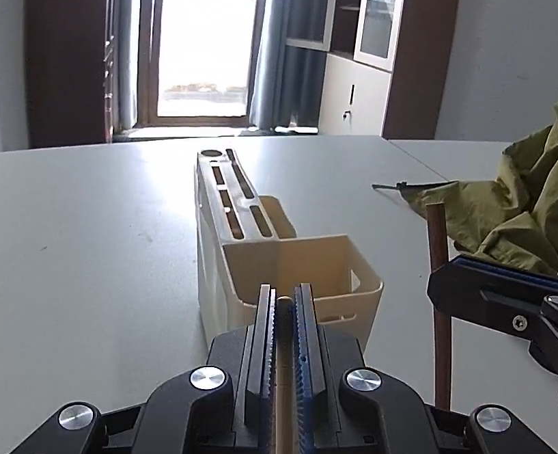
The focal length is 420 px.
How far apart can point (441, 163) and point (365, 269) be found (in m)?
0.747

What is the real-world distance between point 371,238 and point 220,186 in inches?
13.10

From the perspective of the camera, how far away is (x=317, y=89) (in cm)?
312.3

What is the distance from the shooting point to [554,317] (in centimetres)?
9.7

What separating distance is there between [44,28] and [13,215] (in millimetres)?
1751

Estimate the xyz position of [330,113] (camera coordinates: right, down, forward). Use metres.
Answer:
(0.375, -0.813, 2.945)

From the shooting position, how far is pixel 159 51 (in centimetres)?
300.1

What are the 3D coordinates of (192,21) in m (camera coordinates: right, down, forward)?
(-0.686, -1.594, 2.962)

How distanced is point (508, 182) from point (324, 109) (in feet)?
8.335

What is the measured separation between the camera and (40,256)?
0.453m

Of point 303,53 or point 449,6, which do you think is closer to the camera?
point 449,6

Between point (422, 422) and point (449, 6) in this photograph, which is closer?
point (422, 422)

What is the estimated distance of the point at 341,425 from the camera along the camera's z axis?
71 mm

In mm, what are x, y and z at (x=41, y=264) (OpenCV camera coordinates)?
(-281, 48, 441)

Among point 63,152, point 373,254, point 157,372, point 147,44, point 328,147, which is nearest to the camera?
point 157,372

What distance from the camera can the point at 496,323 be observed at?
11.5 cm

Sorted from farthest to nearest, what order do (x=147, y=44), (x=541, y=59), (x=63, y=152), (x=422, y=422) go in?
(x=147, y=44) → (x=541, y=59) → (x=63, y=152) → (x=422, y=422)

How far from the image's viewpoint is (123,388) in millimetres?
318

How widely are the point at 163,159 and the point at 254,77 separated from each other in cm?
269.2

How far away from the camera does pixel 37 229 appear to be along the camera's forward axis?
0.500m

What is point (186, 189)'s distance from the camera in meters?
0.650

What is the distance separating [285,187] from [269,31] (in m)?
2.648
